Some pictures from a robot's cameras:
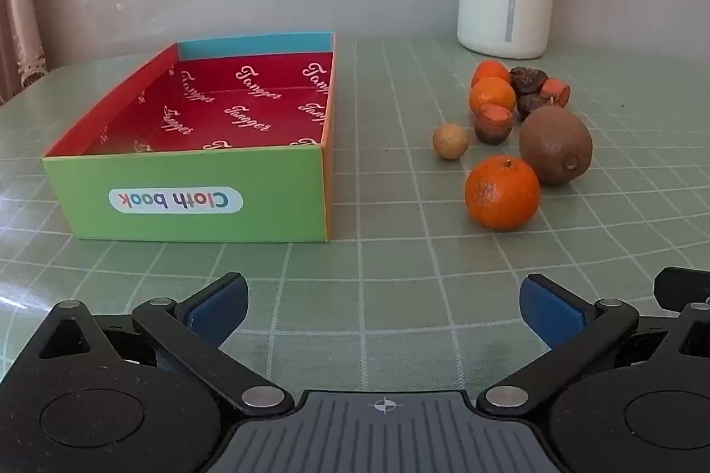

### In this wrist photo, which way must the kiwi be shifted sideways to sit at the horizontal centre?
Left.

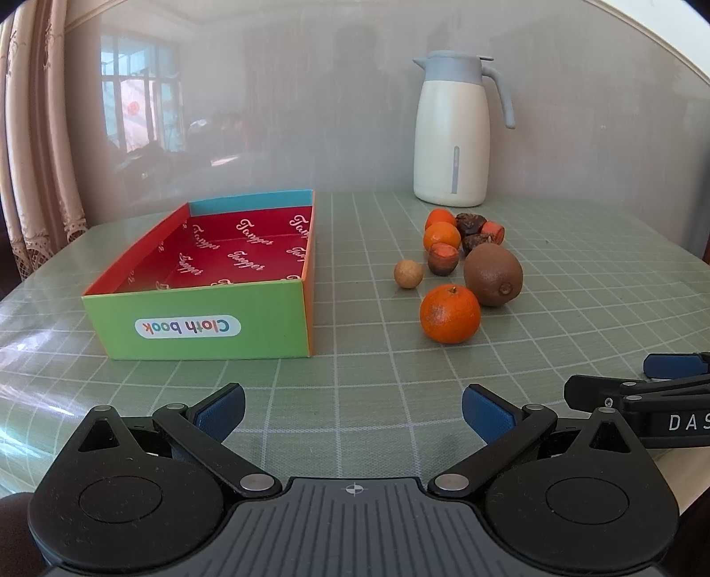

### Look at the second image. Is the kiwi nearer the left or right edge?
Right.

